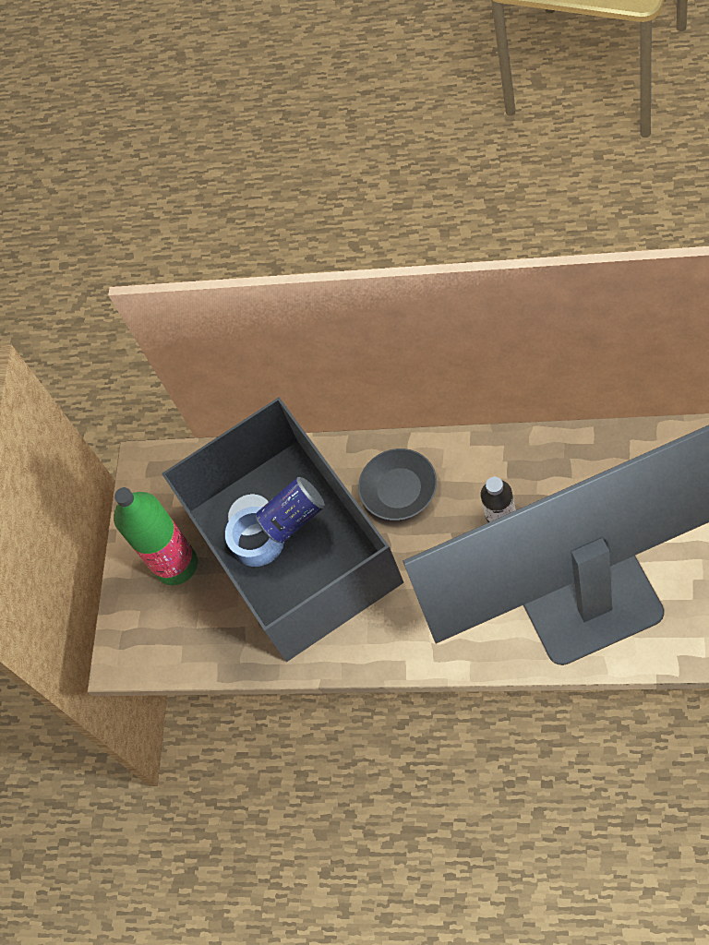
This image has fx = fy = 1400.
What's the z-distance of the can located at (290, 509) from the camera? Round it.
2.5 m
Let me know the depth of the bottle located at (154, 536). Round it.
2.5 m
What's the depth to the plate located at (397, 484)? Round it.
2.7 m
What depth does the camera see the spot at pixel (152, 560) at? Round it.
2.6 m
